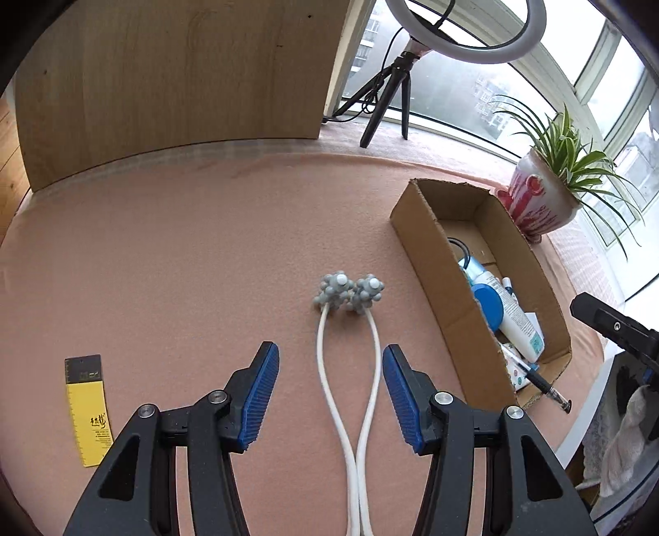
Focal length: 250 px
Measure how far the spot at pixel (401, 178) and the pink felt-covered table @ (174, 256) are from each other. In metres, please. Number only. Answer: 0.330
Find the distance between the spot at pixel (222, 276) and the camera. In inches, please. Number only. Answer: 8.4
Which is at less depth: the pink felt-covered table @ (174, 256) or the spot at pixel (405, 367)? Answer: spot at pixel (405, 367)
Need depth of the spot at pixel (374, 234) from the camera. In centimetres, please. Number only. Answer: 28.3
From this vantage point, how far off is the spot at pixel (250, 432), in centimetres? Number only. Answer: 6.9
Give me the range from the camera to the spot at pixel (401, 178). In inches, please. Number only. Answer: 14.2
